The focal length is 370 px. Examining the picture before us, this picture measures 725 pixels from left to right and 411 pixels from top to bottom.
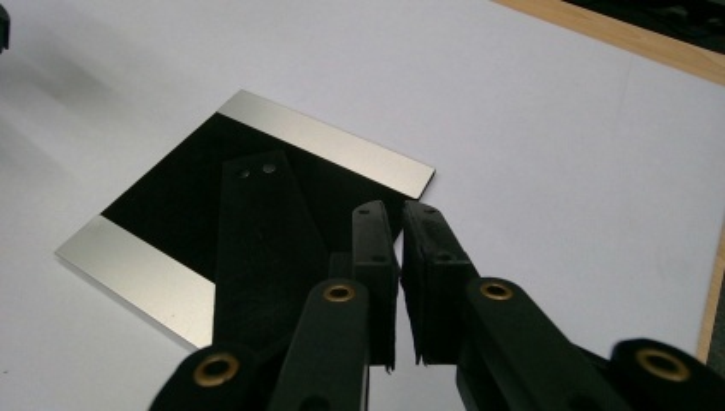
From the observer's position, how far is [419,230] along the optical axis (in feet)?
0.29

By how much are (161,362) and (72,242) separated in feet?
0.30

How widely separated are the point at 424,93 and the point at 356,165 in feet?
0.30

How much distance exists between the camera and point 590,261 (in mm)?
209

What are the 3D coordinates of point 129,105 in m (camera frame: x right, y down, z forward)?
(-0.170, -0.073, 0.270)

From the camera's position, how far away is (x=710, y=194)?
240 mm

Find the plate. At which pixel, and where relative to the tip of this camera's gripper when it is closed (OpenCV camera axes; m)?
[171, 206], offset (-0.121, -0.006, 0.106)

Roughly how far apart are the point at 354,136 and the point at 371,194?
0.167ft

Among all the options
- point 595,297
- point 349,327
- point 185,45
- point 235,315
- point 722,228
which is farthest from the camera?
point 185,45

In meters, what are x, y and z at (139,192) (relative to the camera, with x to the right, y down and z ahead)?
(-0.134, -0.008, 0.223)

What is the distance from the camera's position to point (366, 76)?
29.6cm

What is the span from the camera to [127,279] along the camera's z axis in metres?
0.19

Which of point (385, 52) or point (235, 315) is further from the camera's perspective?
point (385, 52)

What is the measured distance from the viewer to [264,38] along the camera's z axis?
1.054 ft

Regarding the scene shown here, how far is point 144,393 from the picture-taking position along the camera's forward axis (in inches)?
6.49

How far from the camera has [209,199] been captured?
221mm

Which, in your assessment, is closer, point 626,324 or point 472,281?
point 472,281

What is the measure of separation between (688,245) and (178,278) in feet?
0.95
